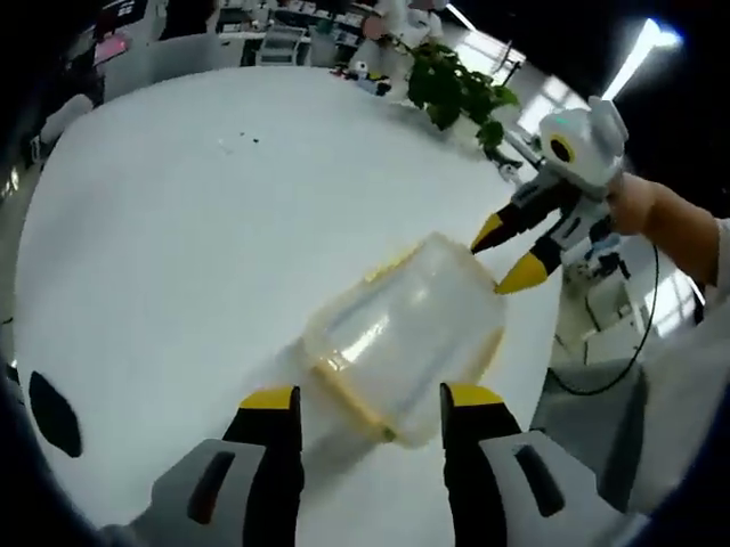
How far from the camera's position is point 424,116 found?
738mm

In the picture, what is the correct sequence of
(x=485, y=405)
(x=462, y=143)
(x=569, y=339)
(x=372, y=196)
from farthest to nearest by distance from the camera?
(x=569, y=339) → (x=462, y=143) → (x=372, y=196) → (x=485, y=405)

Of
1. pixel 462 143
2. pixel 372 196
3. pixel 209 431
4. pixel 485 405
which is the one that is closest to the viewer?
pixel 485 405

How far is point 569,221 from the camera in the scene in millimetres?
153

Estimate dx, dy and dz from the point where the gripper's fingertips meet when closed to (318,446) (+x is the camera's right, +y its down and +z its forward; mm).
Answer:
(-38, 84, 26)

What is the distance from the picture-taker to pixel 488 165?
2.307ft

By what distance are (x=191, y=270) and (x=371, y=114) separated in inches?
22.55

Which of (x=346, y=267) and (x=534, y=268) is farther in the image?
(x=346, y=267)

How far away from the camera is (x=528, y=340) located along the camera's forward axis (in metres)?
0.31

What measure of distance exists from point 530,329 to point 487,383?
15.6cm

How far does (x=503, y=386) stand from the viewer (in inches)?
9.73

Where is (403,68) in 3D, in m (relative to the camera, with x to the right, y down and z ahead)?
(0.121, -0.781, 0.667)

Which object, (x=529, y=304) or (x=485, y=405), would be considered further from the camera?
(x=529, y=304)

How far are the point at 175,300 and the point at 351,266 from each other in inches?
7.19

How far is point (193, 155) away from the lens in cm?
24.8

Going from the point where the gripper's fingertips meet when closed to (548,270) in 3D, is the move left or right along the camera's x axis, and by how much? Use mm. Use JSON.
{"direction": "right", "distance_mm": 150}

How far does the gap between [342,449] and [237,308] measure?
0.483 feet

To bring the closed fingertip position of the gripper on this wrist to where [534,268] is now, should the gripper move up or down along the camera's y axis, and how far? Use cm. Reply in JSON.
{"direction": "up", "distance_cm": 5.5}

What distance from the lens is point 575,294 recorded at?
2354 millimetres

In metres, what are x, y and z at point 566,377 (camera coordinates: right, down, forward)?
(0.320, 0.170, 0.272)

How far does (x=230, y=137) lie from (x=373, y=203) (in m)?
0.26

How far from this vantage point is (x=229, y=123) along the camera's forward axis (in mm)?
314

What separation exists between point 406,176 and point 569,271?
357.7cm

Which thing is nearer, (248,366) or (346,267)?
(248,366)

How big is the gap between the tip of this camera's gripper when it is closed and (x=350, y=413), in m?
0.08

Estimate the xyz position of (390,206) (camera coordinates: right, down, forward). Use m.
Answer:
(0.028, -0.097, 0.338)

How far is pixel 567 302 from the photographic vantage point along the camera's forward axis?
2122mm
